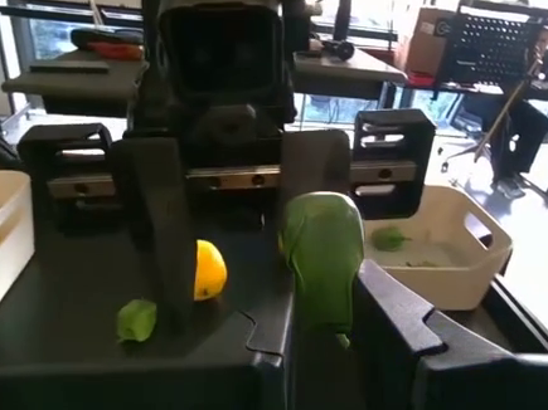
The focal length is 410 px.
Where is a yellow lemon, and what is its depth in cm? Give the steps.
Position in the image: (211, 268)
Opposite edges: (210, 298), (213, 244)
Size in pixels = sqrt((213 - 210)^2 + (298 - 244)^2) = 54 px
Physical size: about 5.0 cm
Depth = focal length * physical size / size in pixels = 410 * 5.0 / 54 = 38.0 cm
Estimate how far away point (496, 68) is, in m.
2.012
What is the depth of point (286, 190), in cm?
16.5
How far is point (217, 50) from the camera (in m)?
0.171
